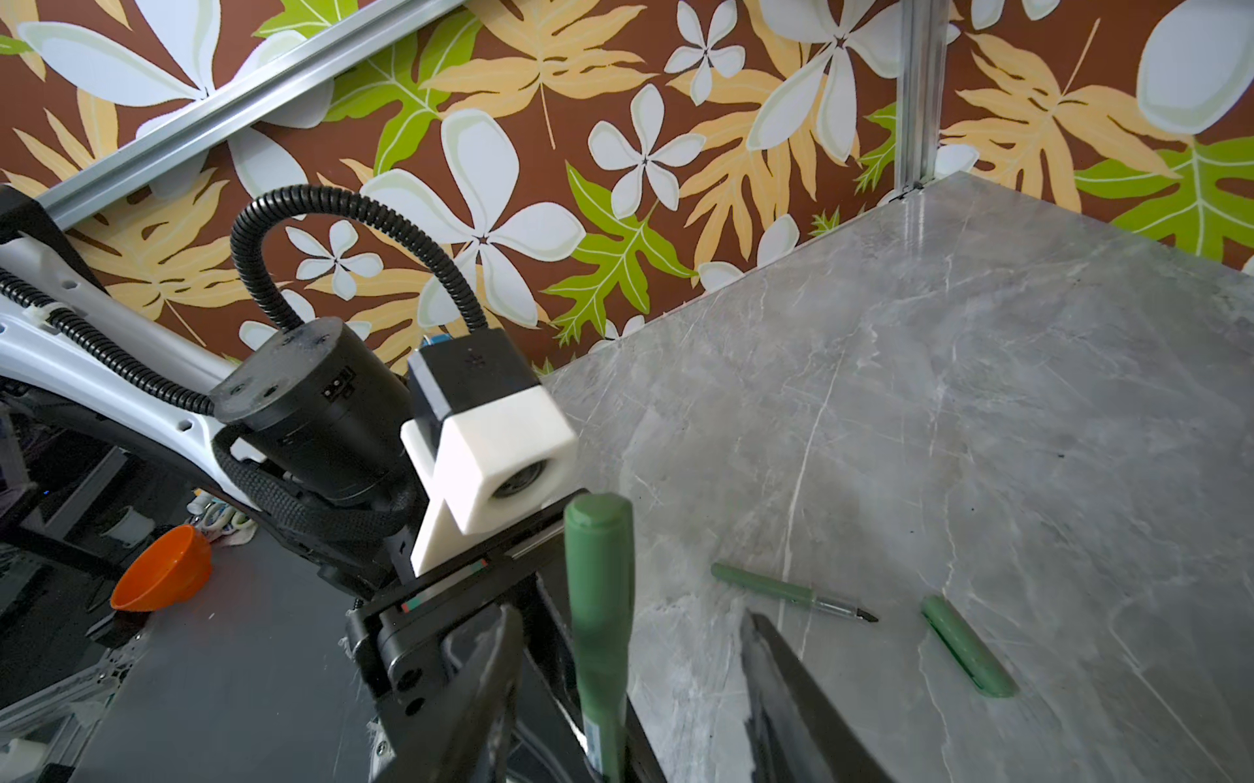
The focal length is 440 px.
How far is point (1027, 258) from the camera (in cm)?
46.2
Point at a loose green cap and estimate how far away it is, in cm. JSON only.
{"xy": [968, 643], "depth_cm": 27.6}
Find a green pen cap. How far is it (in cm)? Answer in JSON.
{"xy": [599, 541], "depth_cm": 7.6}
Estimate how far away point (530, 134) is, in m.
0.519
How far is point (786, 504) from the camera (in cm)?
38.9
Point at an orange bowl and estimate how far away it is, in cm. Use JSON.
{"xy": [163, 568], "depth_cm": 61.9}
